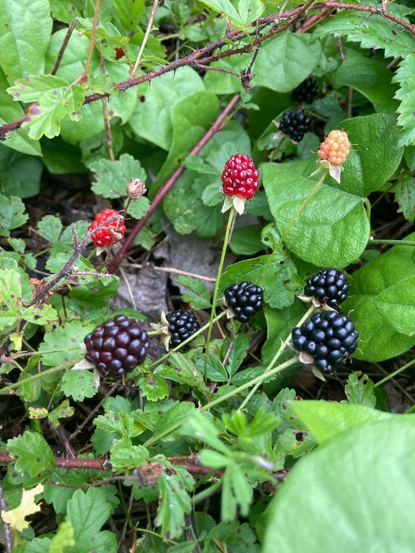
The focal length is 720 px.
Input: Please estimate how far the ripe black blackberry seen at (117, 346) lies from the berry stem seen at (216, 287). A rough figure will do.
Output: 4 cm
Input: Please report the distance between the lens and the green leaf seen at (315, 217). A rough figure will do.
Output: I'd estimate 25 cm.
Input: Need depth of the dewberry seen at (326, 339) from the camera. A rough figure will do.
Output: Roughly 20 cm from the viewpoint.
Input: Check whether the twig seen at (170, 185) lies at a greater depth than the berry stem seen at (216, 287). Reply YES or NO.
Output: YES
Input: Give the depth of the ripe black blackberry seen at (117, 346) relative to the camera. A rough figure will do.
Output: Maybe 19 cm.
Input: Find the depth of the surface at (210, 267). A rough figure will do.
Output: About 30 cm.
Input: please estimate depth for the unripe red berry seen at (240, 176)
A rough figure will do.
Output: The camera is 22 cm from the unripe red berry seen at (240, 176).
